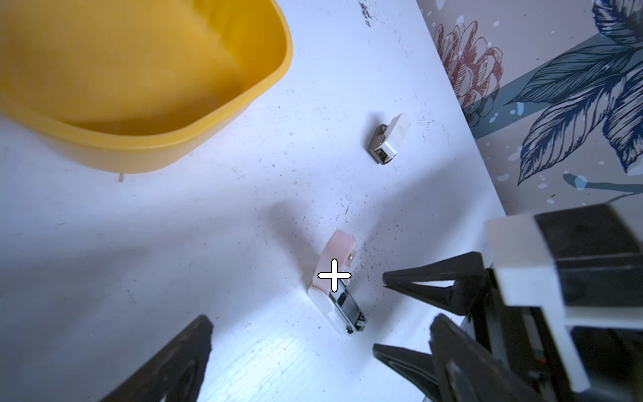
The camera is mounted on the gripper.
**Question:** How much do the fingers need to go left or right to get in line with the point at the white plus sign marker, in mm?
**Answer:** 11 to the right

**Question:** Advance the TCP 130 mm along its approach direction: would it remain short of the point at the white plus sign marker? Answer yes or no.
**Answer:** no

